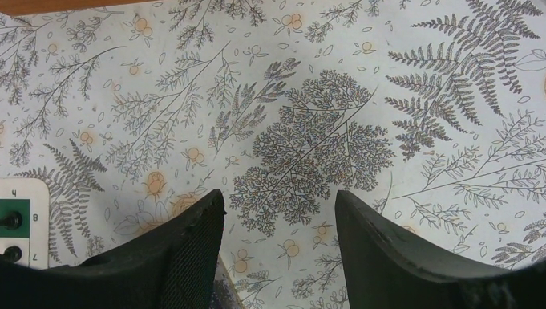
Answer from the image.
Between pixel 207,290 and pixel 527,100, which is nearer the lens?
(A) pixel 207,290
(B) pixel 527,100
(A) pixel 207,290
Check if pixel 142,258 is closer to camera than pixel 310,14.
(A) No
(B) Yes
(B) Yes
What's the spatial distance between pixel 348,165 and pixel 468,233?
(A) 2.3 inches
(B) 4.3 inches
(B) 4.3 inches
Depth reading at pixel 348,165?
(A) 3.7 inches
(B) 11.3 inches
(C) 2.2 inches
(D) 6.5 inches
(B) 11.3 inches
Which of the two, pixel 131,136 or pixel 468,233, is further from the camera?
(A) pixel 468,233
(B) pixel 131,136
(B) pixel 131,136
